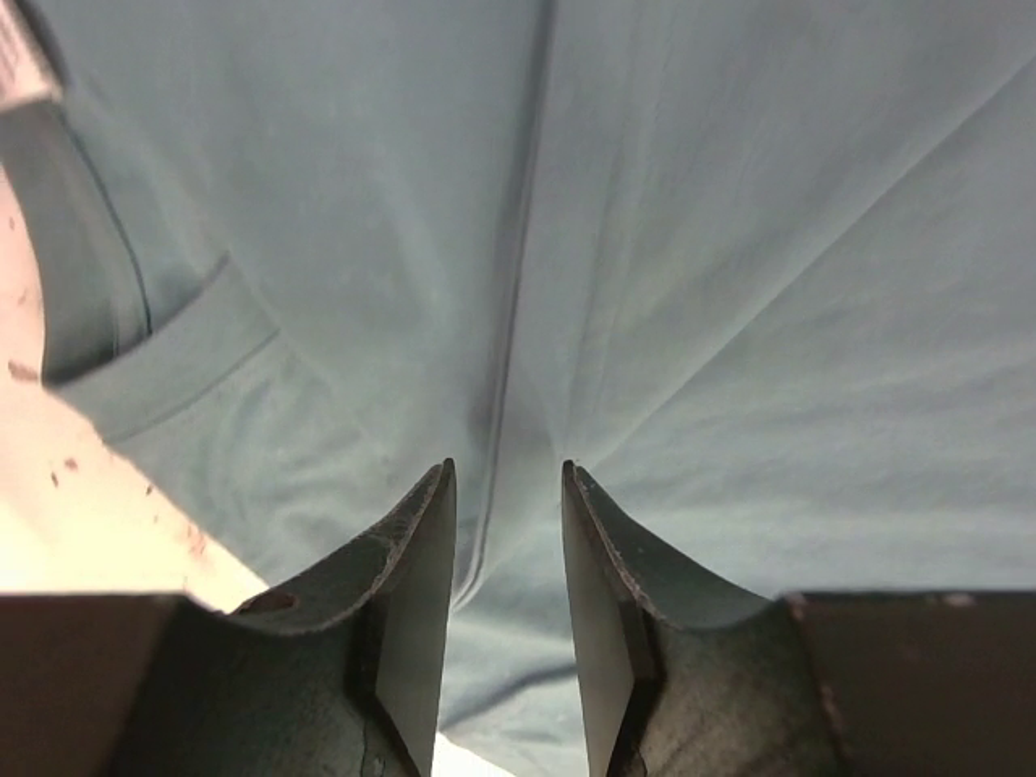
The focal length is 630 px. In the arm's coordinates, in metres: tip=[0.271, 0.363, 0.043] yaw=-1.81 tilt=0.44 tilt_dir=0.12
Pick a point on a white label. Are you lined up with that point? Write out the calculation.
White label: pixel (26, 76)
Spot straight below the gripper: (523, 424)
Error right in the picture: about -0.099 m
Error up in the picture: about 0.086 m
Picture right, in the arm's axes = (cos(yaw), sin(yaw)) = (cos(-1.81), sin(-1.81)) = (-0.237, -0.972)
Picture up, in the arm's axes = (-sin(yaw), cos(yaw)) = (0.972, -0.237)
Move = error right * picture right + error up * picture up = -0.099 * (-0.237, -0.972) + 0.086 * (0.972, -0.237) = (0.107, 0.076) m
Goal = tip + move = (0.271, 0.363) + (0.107, 0.076) = (0.378, 0.439) m
Length of the move = sqrt(0.107^2 + 0.076^2) = 0.131 m
Lined up (within 0.02 m)? 0.131 >= 0.02, so no
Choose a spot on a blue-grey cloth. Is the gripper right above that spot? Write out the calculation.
Blue-grey cloth: pixel (696, 250)
Spot straight below the gripper: (523, 424)
Error right in the picture: about 0.041 m
Error up in the picture: about 0.049 m
Picture right, in the arm's axes = (cos(yaw), sin(yaw)) = (cos(-1.81), sin(-1.81)) = (-0.237, -0.972)
Picture up, in the arm's axes = (-sin(yaw), cos(yaw)) = (0.972, -0.237)
Move = error right * picture right + error up * picture up = 0.041 * (-0.237, -0.972) + 0.049 * (0.972, -0.237) = (0.038, -0.051) m
Goal = tip + move = (0.271, 0.363) + (0.038, -0.051) = (0.309, 0.312) m
Length of the move = sqrt(0.038^2 + (-0.051)^2) = 0.064 m
Lined up (within 0.02 m)? 0.064 >= 0.02, so no
